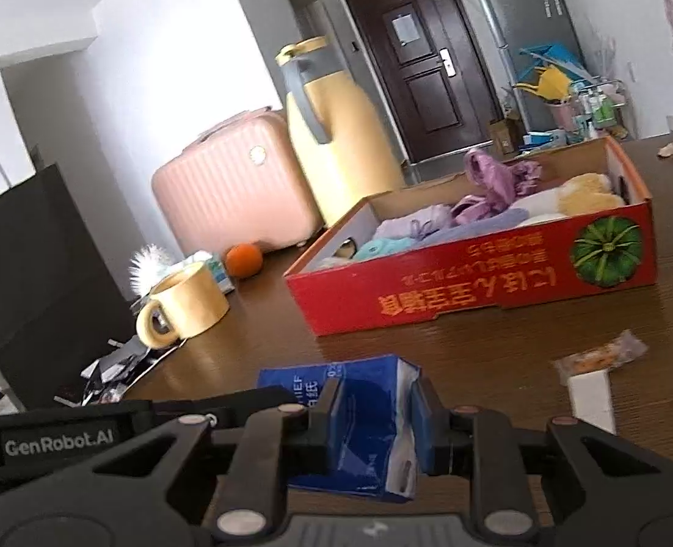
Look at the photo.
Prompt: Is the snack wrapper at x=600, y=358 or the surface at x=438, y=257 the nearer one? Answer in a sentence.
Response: The snack wrapper at x=600, y=358 is nearer the lens.

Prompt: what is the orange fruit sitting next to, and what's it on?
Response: the orange is on the brown table, next to the pink case.

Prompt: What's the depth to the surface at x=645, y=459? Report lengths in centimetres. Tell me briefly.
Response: 6.3cm from the camera.

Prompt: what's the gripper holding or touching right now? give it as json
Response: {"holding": "blue tissue pack"}

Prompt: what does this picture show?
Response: a gripper is working at a brown table that has a red cardboard box of cloth items, a yellow mug, a cream jug and a pink case on it, with a dark door in the background.

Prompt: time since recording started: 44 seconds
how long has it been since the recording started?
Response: it's been 44 seconds since the recording started.

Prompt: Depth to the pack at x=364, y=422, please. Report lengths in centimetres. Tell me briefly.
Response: Looks like 13.1cm.

